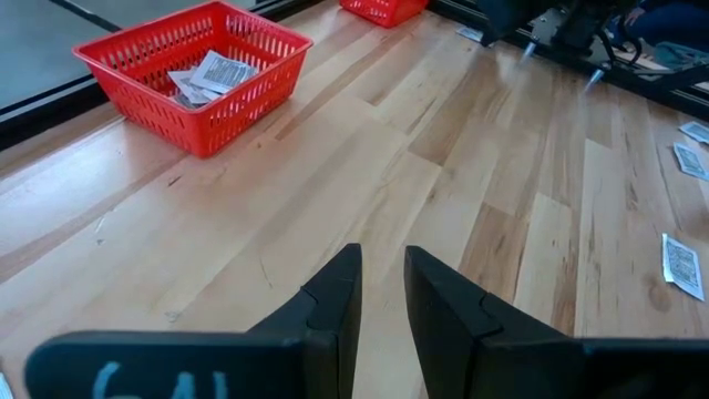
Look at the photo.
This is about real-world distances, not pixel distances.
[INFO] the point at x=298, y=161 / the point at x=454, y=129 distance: 18 centimetres
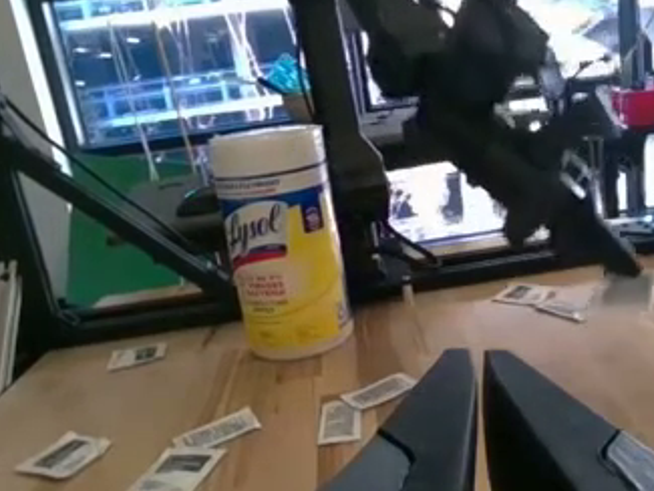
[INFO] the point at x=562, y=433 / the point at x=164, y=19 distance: 351 centimetres
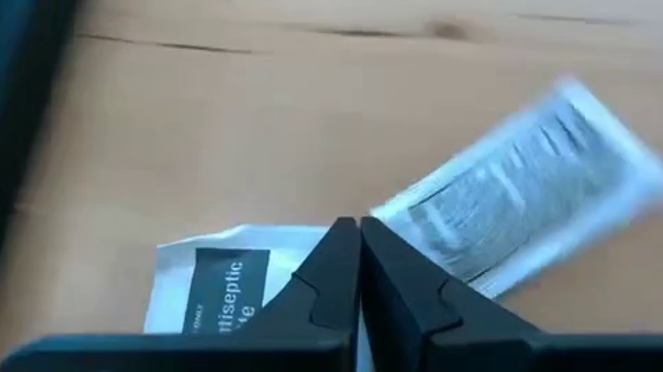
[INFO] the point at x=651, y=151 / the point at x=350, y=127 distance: 7 centimetres
